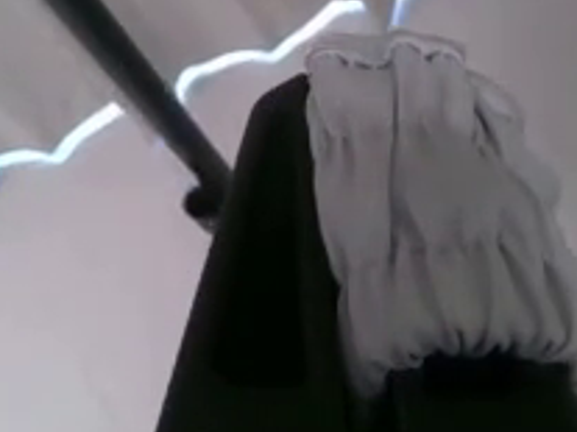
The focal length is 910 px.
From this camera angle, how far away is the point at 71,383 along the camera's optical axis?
1378 millimetres

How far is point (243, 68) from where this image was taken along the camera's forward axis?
1504mm

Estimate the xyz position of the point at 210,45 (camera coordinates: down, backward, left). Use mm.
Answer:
(-282, -1474, 130)

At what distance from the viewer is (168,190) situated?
1446 mm

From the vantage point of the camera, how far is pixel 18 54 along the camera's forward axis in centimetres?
134.8

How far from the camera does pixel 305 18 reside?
1.47m

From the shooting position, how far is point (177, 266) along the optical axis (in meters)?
1.40

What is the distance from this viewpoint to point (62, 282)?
4.758 feet

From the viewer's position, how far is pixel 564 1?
54.05 inches

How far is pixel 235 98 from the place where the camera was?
4.835 ft
